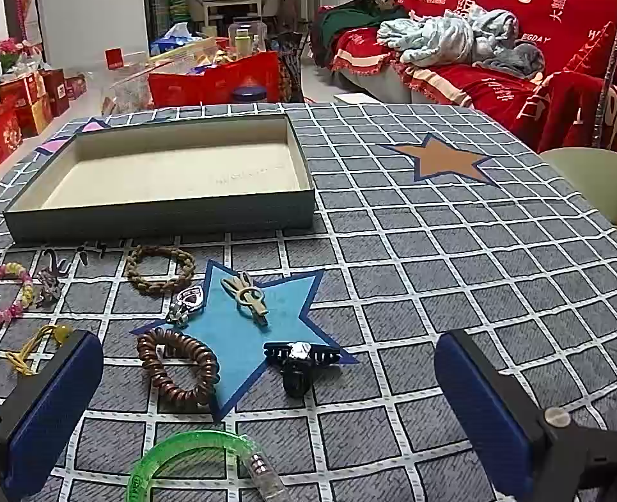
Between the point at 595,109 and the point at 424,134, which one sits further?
the point at 595,109

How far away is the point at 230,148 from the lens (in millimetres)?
471

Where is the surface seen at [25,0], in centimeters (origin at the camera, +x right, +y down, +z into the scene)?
(-260.9, -233.2, 239.9)

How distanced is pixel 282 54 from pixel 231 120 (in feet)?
2.313

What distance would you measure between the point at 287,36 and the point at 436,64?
2.431 ft

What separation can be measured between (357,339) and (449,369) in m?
0.139

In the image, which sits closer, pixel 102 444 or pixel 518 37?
pixel 102 444

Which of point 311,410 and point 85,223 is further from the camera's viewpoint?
point 85,223

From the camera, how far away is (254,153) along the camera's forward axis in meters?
0.456

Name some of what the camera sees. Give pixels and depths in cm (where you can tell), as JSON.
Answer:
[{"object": "empty grey-green tray", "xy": [163, 221], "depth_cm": 31.2}, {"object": "red-covered sofa", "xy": [574, 28], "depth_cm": 120.6}, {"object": "brown coil band", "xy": [176, 366]}, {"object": "braided bracelet", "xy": [158, 269]}, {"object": "pink-yellow bead bracelet", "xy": [0, 295]}]

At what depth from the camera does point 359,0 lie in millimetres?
2713

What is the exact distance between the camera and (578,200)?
0.394m

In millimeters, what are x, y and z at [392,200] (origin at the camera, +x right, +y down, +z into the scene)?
(83, -49, 378)

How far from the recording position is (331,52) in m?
2.549

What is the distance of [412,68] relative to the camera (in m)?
1.574

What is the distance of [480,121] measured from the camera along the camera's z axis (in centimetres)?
59.1

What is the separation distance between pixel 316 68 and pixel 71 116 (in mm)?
2197

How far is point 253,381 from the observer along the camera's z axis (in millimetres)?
213
